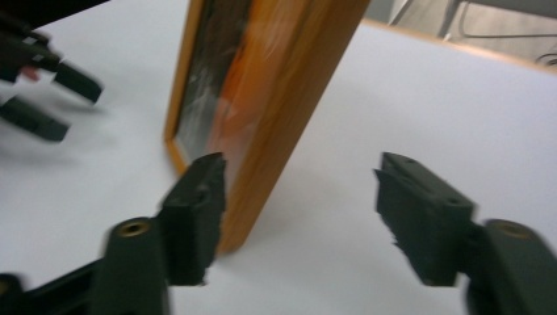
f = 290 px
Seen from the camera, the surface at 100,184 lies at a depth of 23 centimetres.
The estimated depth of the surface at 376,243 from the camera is 19 centimetres.
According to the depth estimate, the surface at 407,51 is 35 centimetres from the camera.
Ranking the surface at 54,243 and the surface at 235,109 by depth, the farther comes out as the surface at 54,243.
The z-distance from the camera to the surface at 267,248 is 19 centimetres.
